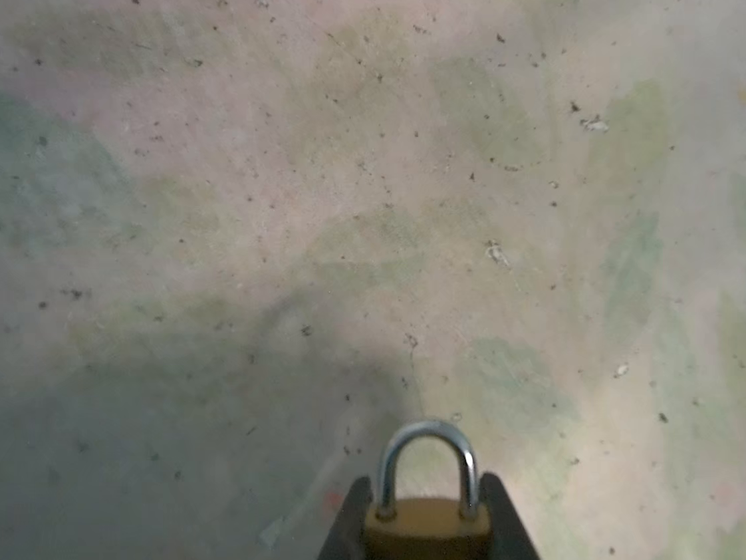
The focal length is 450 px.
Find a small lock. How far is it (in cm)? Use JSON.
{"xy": [428, 537], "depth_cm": 7.1}
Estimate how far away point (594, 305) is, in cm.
14.9
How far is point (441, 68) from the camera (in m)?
0.139
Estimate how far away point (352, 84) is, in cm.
12.8
